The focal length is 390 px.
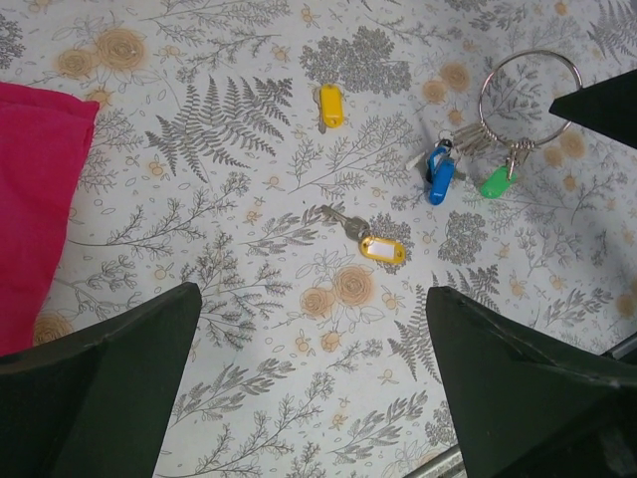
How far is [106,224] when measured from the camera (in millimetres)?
327

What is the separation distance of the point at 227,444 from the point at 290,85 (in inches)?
13.58

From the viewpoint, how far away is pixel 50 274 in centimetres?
29.5

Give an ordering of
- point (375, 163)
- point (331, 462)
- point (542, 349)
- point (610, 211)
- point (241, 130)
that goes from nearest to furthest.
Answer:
1. point (542, 349)
2. point (331, 462)
3. point (241, 130)
4. point (375, 163)
5. point (610, 211)

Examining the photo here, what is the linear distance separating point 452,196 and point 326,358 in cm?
22.4

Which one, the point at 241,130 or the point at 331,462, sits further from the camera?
the point at 241,130

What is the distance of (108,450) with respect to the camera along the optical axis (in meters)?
0.086

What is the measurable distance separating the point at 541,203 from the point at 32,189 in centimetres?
51.7

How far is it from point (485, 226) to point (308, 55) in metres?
0.271

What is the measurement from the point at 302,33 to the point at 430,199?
8.95 inches

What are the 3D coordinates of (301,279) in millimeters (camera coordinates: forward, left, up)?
(364, 19, -33)

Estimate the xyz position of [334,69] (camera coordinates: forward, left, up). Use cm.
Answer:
(42.0, -1.5, 19.1)

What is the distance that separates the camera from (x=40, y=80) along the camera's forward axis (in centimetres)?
33.5

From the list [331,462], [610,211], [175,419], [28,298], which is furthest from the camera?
[610,211]

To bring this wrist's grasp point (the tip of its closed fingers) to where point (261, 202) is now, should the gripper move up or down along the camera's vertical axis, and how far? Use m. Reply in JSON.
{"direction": "up", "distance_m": 0.058}

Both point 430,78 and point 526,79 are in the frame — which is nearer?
point 430,78

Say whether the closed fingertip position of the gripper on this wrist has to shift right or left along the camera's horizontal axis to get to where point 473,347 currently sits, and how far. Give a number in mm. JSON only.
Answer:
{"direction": "right", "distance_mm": 47}

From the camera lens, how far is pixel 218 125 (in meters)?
0.371

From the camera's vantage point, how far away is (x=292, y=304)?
35.7 cm

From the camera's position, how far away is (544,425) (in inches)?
2.92

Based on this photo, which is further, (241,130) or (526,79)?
(526,79)

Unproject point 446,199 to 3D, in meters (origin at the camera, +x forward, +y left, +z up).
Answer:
(0.425, -0.138, 0.049)

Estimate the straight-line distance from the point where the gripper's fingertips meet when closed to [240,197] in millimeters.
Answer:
234

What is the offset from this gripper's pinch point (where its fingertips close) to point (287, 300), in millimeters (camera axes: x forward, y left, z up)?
(208, 27, -33)

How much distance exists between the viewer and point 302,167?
1.267 feet

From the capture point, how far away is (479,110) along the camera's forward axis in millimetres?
460

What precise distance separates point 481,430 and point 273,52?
402 mm
